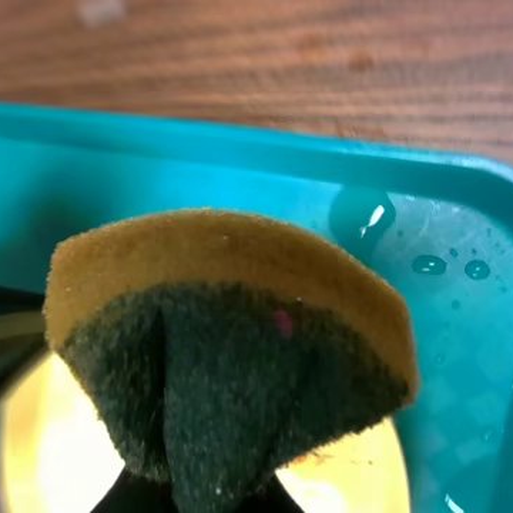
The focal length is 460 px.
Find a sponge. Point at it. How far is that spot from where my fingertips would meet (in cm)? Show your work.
Where the fingertips would meet: pixel (195, 424), depth ≈ 9.5 cm
Sponge: pixel (231, 334), depth ≈ 7.1 cm
Ahead = object depth - fingertip depth = 7.1 - 9.5 = -2.4 cm
Right of the fingertips ≈ 0.6 cm
Down from the fingertips ≈ -2.3 cm
Distance = sqrt(ahead^2 + right^2 + down^2) = sqrt((-2.4)^2 + 0.6^2 + (-2.3)^2) = 3.4 cm
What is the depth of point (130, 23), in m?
0.234
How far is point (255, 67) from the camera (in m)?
0.208
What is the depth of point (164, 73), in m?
0.226
